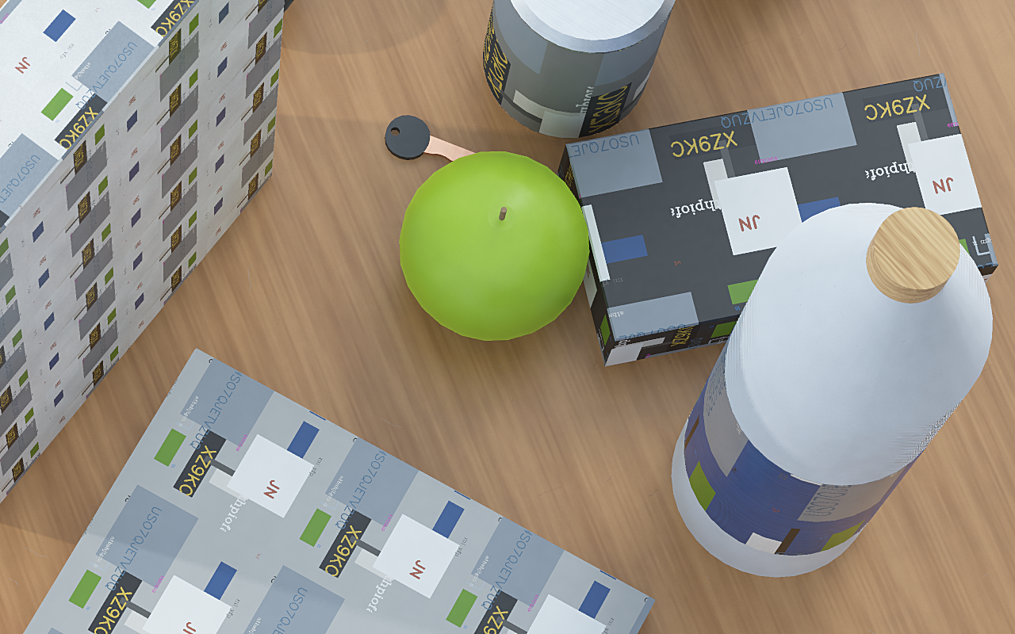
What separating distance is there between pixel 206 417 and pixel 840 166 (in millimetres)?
294

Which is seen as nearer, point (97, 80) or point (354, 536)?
point (97, 80)

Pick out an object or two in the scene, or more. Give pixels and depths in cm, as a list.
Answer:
- box [744, 194]: 149.5 cm
- key [418, 141]: 152.7 cm

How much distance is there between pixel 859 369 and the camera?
1.245 m

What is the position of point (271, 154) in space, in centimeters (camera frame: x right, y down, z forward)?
(-10.1, -6.9, 149.1)

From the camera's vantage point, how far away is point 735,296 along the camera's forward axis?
58.30 inches

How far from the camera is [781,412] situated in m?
1.289

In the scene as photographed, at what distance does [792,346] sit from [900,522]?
261 mm

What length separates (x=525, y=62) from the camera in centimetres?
147.1

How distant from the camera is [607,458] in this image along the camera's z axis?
1.495m

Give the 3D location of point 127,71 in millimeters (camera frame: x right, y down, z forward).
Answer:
(-132, -85, 1208)

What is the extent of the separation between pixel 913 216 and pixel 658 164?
300 millimetres

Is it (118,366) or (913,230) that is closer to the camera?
(913,230)

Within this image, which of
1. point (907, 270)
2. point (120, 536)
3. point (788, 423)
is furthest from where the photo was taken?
point (120, 536)

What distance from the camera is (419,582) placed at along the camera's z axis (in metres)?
1.443

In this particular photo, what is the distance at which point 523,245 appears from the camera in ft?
4.738

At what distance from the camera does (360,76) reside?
5.045ft
